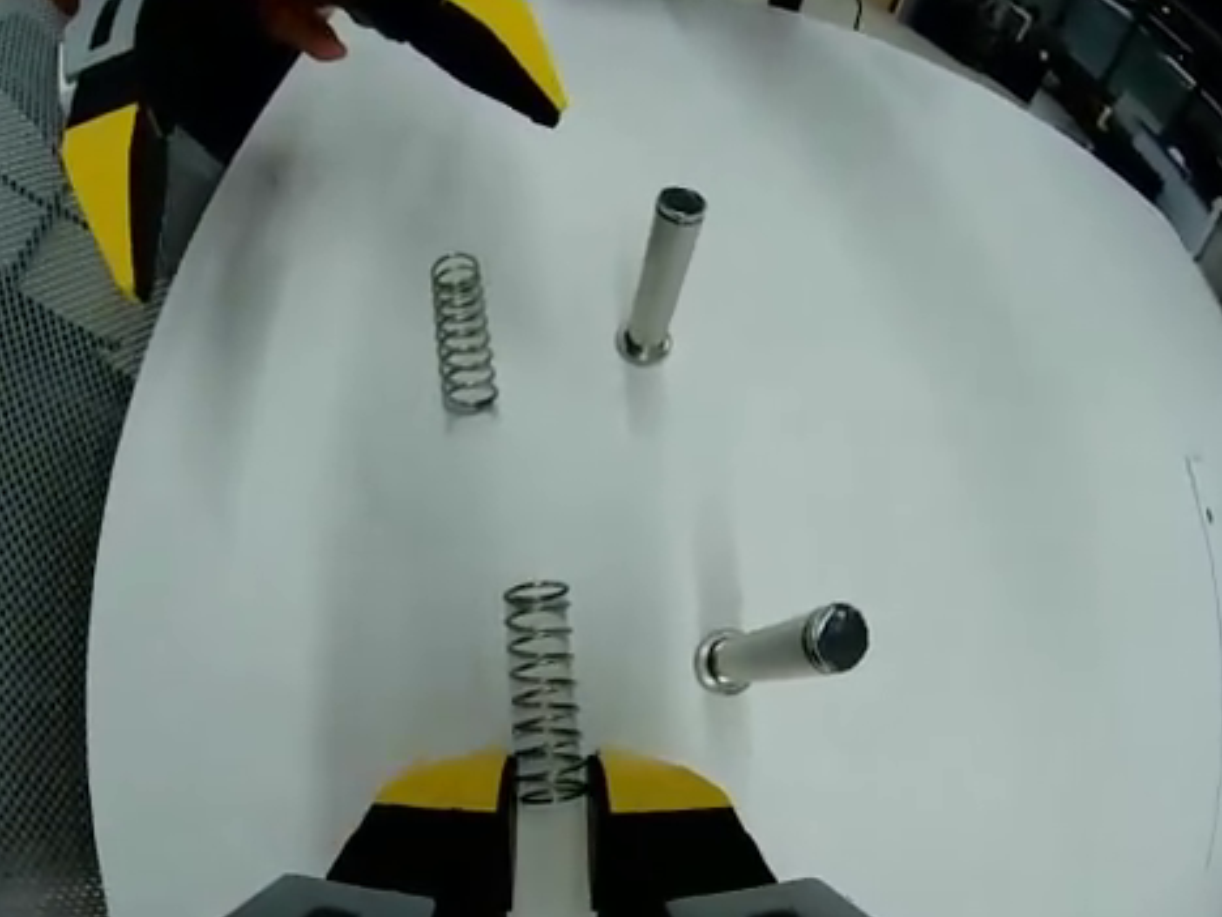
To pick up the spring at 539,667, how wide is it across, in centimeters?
Somewhere near 1.6 centimeters.

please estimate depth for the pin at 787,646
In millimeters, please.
It's about 84 millimeters away.

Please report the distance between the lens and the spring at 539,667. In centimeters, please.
The depth is 13.0 centimeters.

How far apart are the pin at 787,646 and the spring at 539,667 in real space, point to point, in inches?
Roughly 2.5 inches in a straight line.

